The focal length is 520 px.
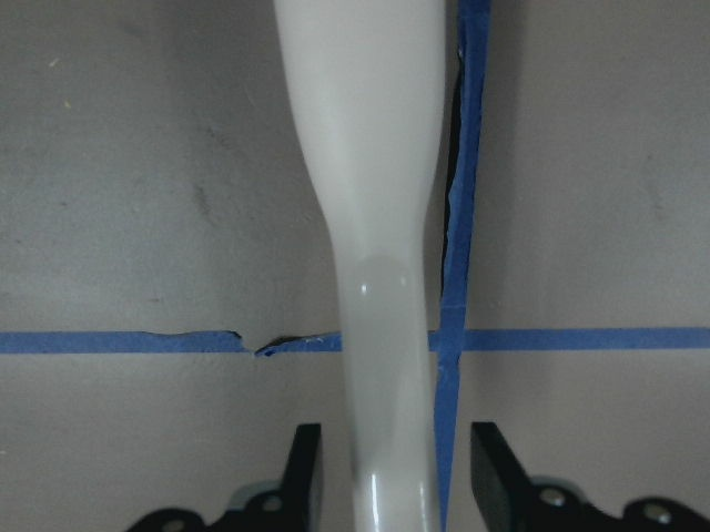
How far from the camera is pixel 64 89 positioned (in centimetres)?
16.9

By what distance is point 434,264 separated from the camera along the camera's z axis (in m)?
0.193

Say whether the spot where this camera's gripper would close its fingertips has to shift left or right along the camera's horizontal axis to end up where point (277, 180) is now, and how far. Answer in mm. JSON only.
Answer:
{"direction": "left", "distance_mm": 40}

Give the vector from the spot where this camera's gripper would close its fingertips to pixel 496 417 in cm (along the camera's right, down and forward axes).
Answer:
(4.8, 0.7, 6.2)

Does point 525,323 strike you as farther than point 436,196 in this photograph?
Yes

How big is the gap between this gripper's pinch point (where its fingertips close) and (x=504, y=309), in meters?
0.074

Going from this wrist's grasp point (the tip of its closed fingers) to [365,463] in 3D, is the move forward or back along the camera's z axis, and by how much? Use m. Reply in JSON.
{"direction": "back", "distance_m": 0.026}

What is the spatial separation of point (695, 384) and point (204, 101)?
0.224 m

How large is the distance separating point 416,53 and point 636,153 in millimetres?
104

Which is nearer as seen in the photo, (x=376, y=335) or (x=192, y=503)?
(x=376, y=335)

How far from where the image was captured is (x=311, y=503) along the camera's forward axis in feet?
0.419

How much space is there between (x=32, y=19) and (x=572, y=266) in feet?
0.663

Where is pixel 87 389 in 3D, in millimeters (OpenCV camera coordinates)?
(-113, 51, 216)

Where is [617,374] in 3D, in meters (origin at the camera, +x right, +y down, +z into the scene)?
(0.108, 0.044, 0.214)

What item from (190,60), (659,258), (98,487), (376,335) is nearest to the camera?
(376,335)

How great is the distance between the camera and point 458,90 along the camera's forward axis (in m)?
0.168

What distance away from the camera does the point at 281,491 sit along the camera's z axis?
11.7 cm

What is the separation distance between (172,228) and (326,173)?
0.298 ft

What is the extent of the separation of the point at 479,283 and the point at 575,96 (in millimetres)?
72

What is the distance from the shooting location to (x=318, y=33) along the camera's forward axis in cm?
11.4

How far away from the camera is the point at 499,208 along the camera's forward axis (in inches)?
7.28

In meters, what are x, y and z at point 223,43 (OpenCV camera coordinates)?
(-0.042, -0.071, 0.164)

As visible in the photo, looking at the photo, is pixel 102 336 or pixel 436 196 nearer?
pixel 436 196

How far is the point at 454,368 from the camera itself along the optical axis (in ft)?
0.695

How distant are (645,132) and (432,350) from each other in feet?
0.360

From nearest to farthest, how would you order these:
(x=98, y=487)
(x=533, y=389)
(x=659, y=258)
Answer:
(x=659, y=258)
(x=533, y=389)
(x=98, y=487)

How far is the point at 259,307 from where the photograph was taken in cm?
20.1
